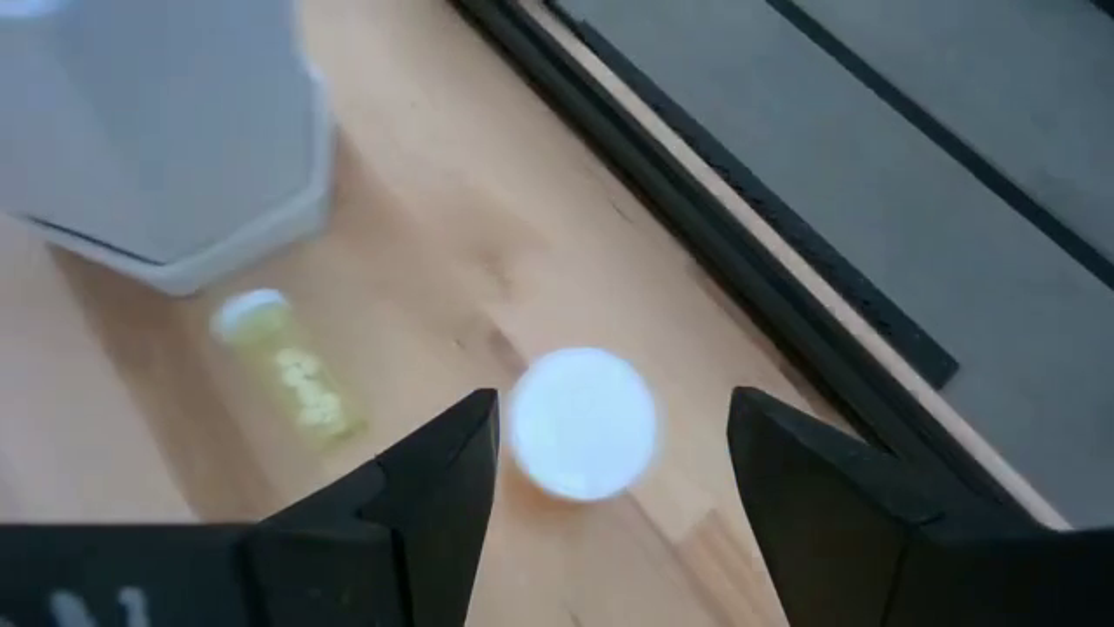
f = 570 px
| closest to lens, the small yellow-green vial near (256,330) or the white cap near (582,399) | The white cap |
